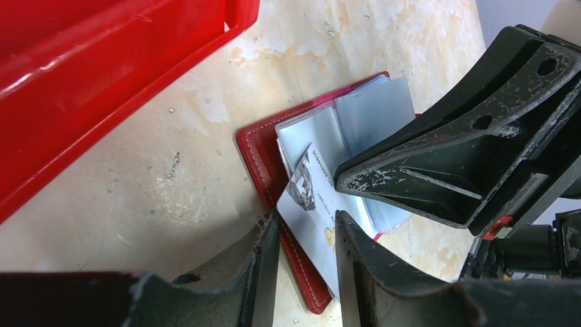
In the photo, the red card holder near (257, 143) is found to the left of the gripper.
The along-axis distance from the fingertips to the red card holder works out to 27 millimetres.
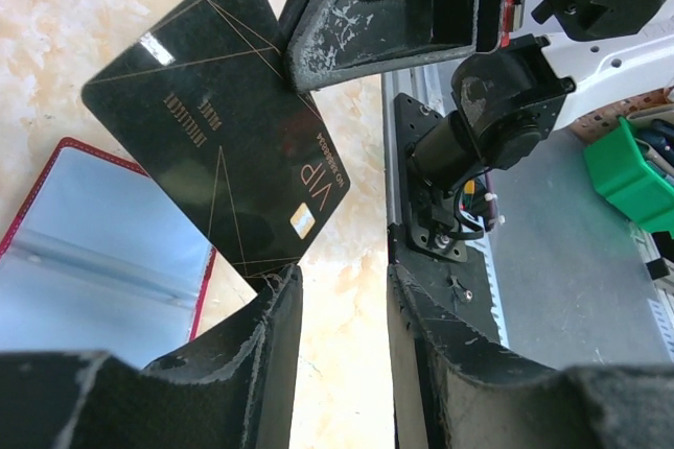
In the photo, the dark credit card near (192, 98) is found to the left of the gripper.
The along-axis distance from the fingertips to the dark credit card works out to 8 millimetres.
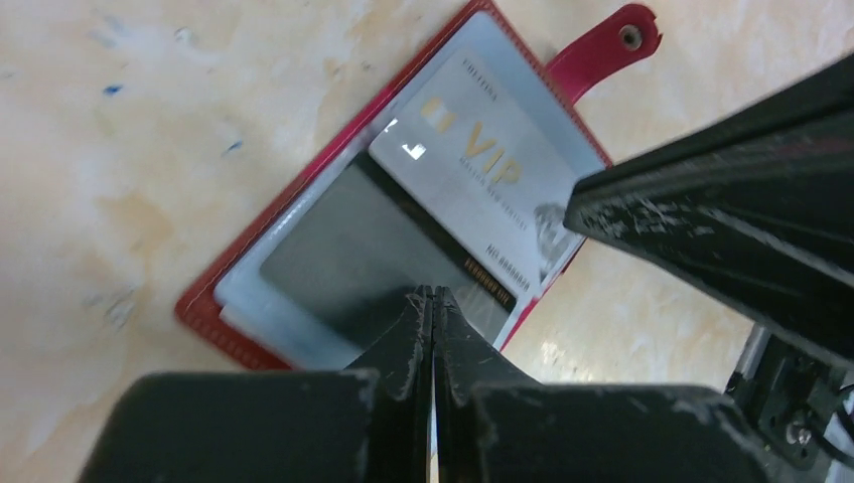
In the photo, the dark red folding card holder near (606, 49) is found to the right of the gripper.
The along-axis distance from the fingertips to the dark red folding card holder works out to 84 millimetres.
